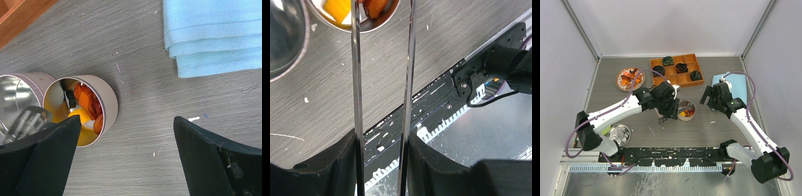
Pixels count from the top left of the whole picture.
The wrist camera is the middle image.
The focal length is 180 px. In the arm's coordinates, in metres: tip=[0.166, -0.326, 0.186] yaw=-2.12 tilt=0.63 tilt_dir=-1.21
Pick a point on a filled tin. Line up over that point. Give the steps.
Filled tin: at (374, 27)
Spot straight below the gripper: (339, 84)
Error right in the picture ≈ 0.036 m
Error up in the picture ≈ 0.082 m
Picture right, in the arm's axes = (cos(yaw), sin(yaw)) = (cos(-2.12), sin(-2.12)) = (-0.522, -0.853)
Picture up, in the arm's axes = (-sin(yaw), cos(yaw)) = (0.853, -0.522)
Move = error right * picture right + error up * picture up = 0.036 * (-0.522, -0.853) + 0.082 * (0.853, -0.522) = (0.051, -0.074) m
New position = tip + move = (0.166, -0.326) + (0.051, -0.074) = (0.217, -0.400) m
Length of the move = sqrt(0.051^2 + (-0.074)^2) = 0.090 m
Lined up before moving (within 0.02 m)? 0.090 >= 0.02, so no
